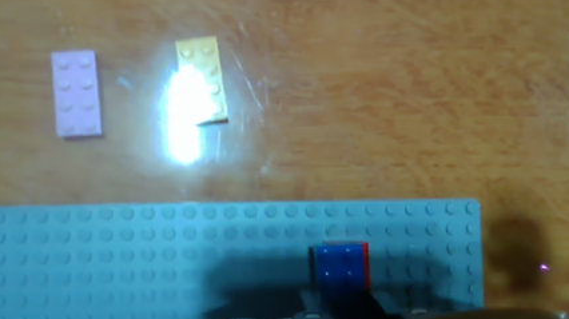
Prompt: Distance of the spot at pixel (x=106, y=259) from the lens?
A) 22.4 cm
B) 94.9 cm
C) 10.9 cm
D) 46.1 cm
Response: A

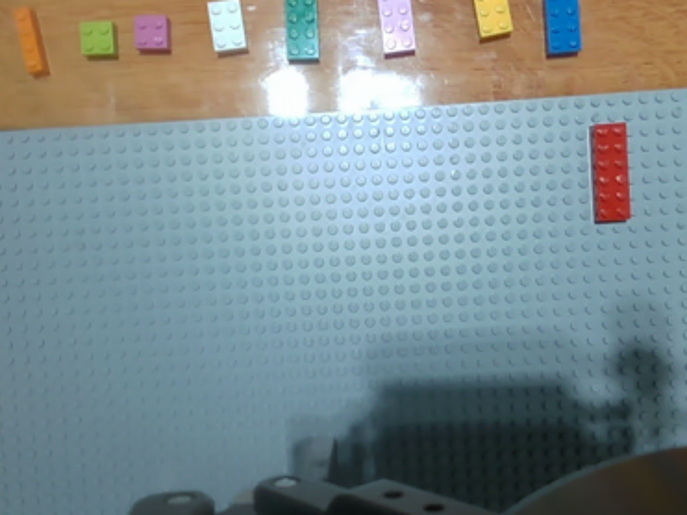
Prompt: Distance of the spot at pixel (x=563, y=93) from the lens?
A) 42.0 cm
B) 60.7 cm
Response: A

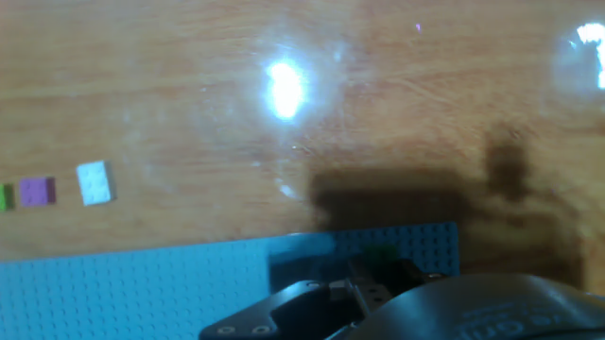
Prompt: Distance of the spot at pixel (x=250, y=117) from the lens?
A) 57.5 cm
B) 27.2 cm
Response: B

